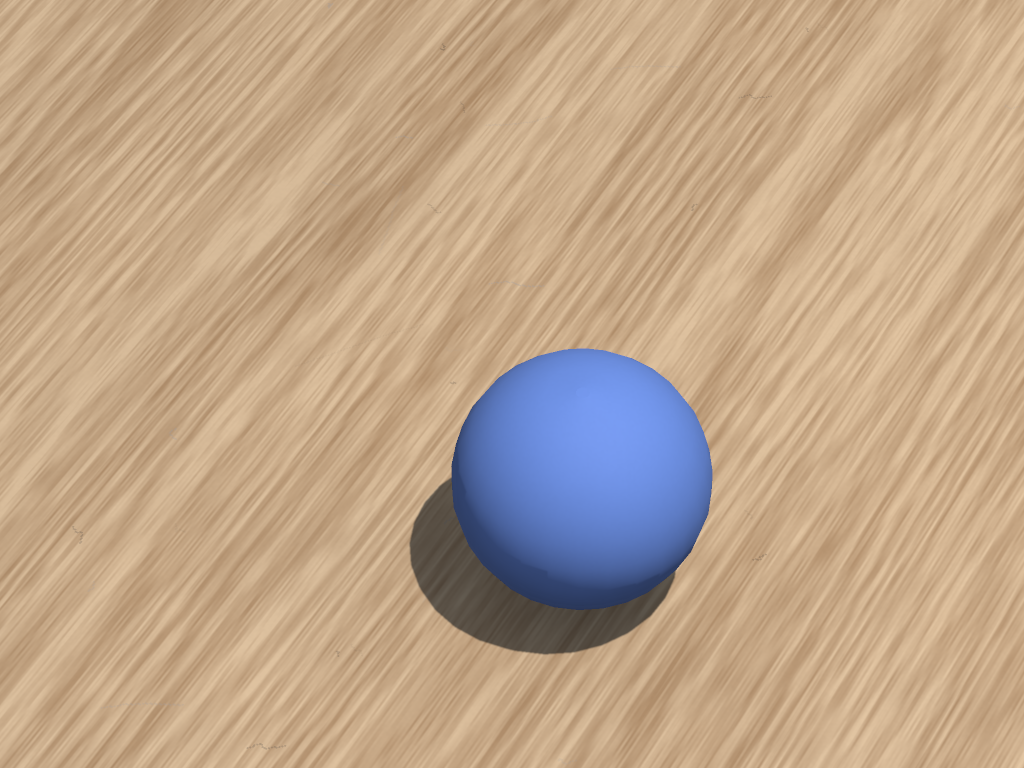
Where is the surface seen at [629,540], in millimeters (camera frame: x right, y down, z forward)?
(20, 27, 597)

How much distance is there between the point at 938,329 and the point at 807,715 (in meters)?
0.098

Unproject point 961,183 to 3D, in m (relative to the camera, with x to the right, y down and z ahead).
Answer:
(0.092, -0.041, 0.698)

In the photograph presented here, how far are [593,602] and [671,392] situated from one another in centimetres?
4.0

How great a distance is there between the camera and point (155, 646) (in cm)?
62.2

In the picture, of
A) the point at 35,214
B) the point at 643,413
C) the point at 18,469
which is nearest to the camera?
the point at 643,413

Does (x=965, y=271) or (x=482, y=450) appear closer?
(x=482, y=450)

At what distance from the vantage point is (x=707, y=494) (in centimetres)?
60.9

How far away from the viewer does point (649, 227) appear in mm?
690

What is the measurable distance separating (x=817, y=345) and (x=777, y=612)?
2.62 inches

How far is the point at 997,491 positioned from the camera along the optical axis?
0.644m

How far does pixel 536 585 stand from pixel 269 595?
5.5 centimetres

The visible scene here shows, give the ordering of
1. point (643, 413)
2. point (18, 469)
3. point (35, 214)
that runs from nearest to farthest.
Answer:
1. point (643, 413)
2. point (18, 469)
3. point (35, 214)

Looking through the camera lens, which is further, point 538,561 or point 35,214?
point 35,214

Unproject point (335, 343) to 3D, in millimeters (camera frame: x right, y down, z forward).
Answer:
(-35, -8, 670)

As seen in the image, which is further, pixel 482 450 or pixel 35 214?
pixel 35 214

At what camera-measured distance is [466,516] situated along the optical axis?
23.90 inches

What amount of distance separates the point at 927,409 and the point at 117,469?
0.155 meters

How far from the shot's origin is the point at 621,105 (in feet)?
2.341

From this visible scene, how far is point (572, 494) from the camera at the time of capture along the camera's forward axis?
1.945 feet

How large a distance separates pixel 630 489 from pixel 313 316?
0.105 meters

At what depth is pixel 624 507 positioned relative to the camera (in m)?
0.594

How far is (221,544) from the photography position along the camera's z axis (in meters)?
0.637
